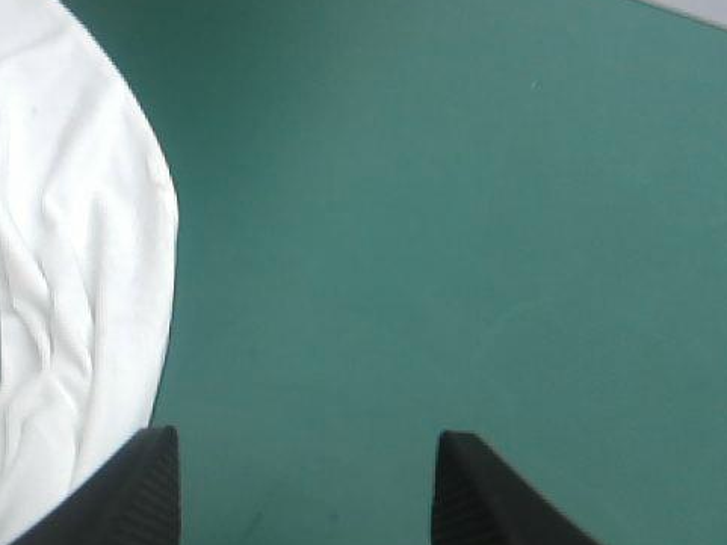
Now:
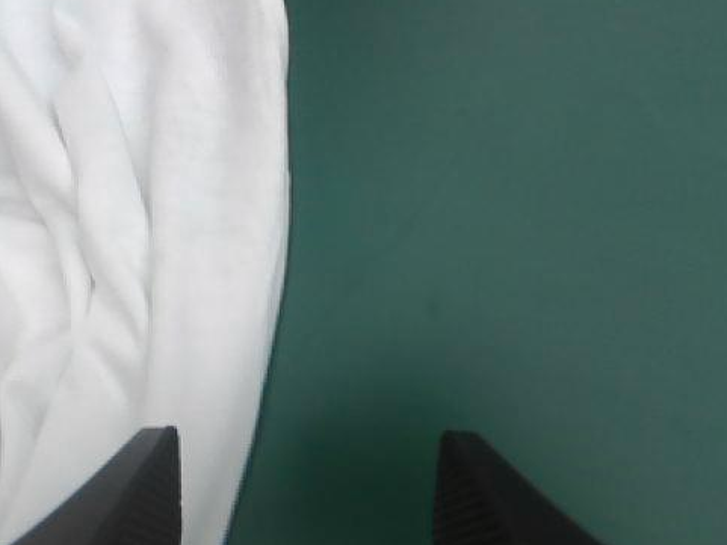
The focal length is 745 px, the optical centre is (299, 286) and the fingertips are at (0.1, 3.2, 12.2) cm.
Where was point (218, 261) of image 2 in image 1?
[133, 335]
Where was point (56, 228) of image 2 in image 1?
[34, 320]
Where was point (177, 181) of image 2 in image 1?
[111, 293]
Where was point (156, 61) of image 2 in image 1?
[101, 229]
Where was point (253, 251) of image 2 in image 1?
[153, 331]
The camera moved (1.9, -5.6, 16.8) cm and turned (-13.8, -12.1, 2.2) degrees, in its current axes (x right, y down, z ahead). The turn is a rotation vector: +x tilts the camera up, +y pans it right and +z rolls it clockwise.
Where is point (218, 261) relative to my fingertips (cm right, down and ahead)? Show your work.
Match in image 1: (133, 335)
Lens distortion: small
Corrected for the turn = (133, 335) rotated by (13.8, 12.1, -2.2) degrees = (291, 158)
Disparity in y = 158 - 261 = -103 px
Pixels from centre = 158 - 286 = -128 px
Depth = (focal length · move down - pixels from centre · move ahead) / disparity = (745 · (-5.6) - (-128) · 16.8) / (-103) = (-4172 - (-2150.4)) / (-103) = -2021.6 / (-103) = 19.6 cm
Right of the camera = (x - centre x) · depth / focal length = (218 - 299) · 19.6 / 745 = -2.1 cm
Down from the camera = (y - centre y) · depth / focal length = (261 - 286) · 19.6 / 745 = -0.7 cm
Offset = (right, down, depth) - fingertips = (-2.1, -0.7, 19.6) - (0.1, 3.2, 12.2) = (-2.2, -3.9, 7.4) cm
Between the fingers? no
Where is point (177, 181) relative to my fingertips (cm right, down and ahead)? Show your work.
Match in image 1: (111, 293)
Lens distortion: small
Corrected for the turn = (111, 293) rotated by (13.8, 12.1, -2.2) degrees = (267, 117)
Disparity in x = 267 - 177 = 90 px
Pixels from centre = 267 - 299 = -32 px
Depth = (focal length · move right - pixels from centre · move ahead) / disparity = (745 · 1.9 - (-32) · 16.8) / 90 = (1415.5 - (-537.6)) / 90 = 1953.1 / 90 = 21.7 cm
Right of the camera = (x - centre x) · depth / focal length = (177 - 299) · 21.7 / 745 = -3.6 cm
Down from the camera = (y - centre y) · depth / focal length = (181 - 286) · 21.7 / 745 = -3.1 cm
Offset = (right, down, depth) - fingertips = (-3.6, -3.1, 21.7) - (0.1, 3.2, 12.2) = (-3.7, -6.3, 9.5) cm
Between the fingers? no
